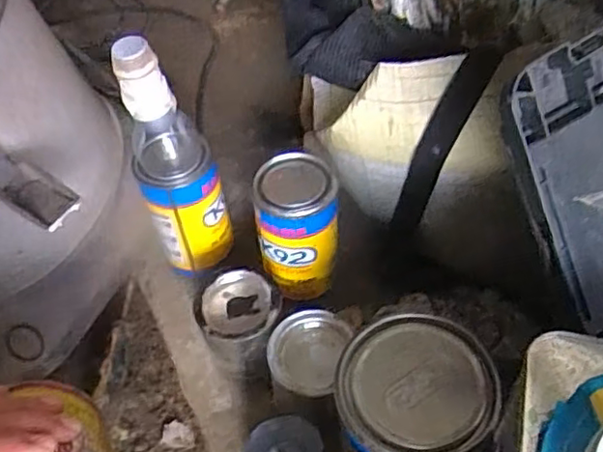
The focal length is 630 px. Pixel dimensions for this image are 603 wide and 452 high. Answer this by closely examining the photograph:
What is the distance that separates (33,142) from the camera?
0.50 metres

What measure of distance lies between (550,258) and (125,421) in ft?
1.40

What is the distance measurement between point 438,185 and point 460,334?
0.16 metres

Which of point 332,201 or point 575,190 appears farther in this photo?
point 332,201

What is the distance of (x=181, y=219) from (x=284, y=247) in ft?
0.33

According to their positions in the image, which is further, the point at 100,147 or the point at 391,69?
the point at 100,147

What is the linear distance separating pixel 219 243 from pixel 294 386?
0.18 metres

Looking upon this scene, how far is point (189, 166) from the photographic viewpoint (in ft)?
1.76

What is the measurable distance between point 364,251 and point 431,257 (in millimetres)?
72

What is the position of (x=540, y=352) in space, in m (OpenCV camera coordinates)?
(0.109, 0.057, 0.286)

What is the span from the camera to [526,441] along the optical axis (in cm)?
26.2

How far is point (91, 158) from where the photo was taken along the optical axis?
0.57 metres

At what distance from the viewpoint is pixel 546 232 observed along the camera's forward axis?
1.121ft

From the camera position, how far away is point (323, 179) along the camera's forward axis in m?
0.52

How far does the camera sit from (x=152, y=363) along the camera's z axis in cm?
62.4

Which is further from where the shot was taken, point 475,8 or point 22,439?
point 475,8

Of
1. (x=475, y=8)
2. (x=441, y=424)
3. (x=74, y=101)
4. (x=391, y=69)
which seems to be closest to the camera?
(x=441, y=424)

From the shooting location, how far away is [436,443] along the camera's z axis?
14.79 inches

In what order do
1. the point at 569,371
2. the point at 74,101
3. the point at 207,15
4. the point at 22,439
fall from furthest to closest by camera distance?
the point at 207,15 > the point at 74,101 > the point at 22,439 > the point at 569,371

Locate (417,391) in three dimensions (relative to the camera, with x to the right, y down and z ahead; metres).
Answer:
(0.074, 0.105, 0.395)

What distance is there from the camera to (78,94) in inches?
22.22

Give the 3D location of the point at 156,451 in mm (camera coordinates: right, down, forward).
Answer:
(-133, 206, 572)

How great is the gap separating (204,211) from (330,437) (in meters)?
0.22
